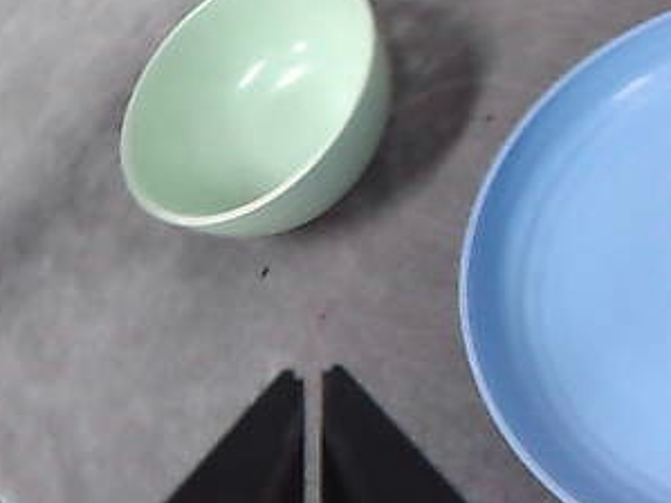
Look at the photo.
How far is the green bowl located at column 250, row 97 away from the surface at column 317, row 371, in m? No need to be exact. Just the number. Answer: 0.16
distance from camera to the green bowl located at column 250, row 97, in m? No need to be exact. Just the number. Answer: 0.50
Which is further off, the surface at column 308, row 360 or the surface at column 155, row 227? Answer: surface at column 155, row 227
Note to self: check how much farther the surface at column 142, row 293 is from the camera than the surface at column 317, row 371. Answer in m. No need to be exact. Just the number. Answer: 0.07
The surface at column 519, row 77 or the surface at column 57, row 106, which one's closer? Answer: surface at column 519, row 77
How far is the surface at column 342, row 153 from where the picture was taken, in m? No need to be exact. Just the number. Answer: 0.40
